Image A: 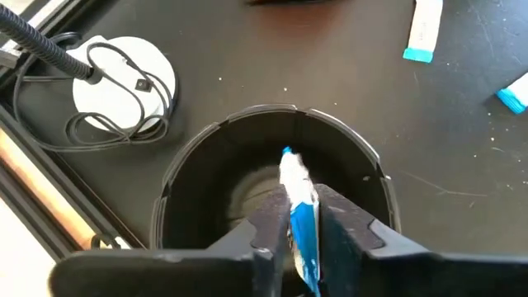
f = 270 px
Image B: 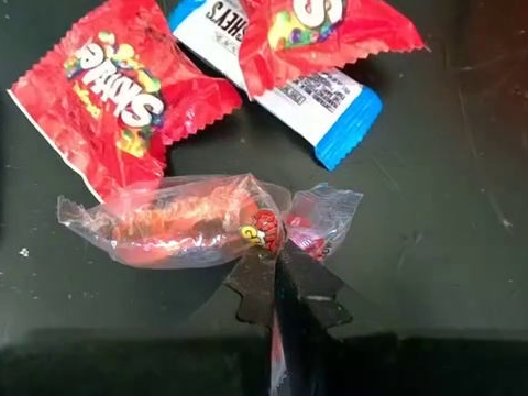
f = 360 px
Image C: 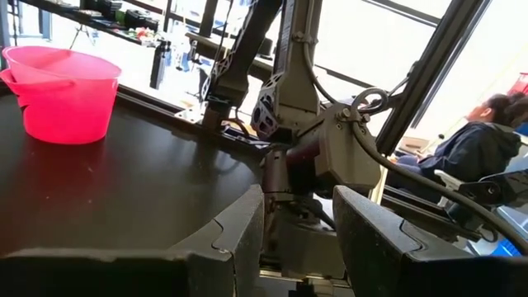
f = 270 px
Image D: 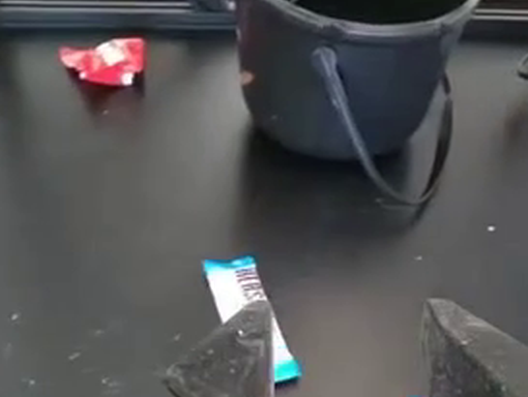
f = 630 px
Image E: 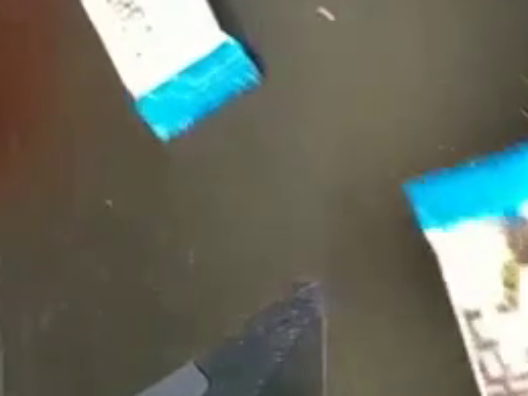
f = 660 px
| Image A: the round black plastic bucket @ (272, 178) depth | 0.31 metres |
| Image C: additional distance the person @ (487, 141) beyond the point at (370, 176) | 1.29 metres |
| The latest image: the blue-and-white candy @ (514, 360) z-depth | 0.15 metres |
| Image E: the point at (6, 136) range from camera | 0.20 metres |
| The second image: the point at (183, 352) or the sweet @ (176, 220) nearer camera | the point at (183, 352) |
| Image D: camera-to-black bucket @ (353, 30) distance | 0.38 metres |
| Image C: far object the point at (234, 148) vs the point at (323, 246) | the point at (234, 148) |
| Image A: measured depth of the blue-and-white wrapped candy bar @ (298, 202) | 0.09 metres |
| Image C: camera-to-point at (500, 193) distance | 0.52 metres |
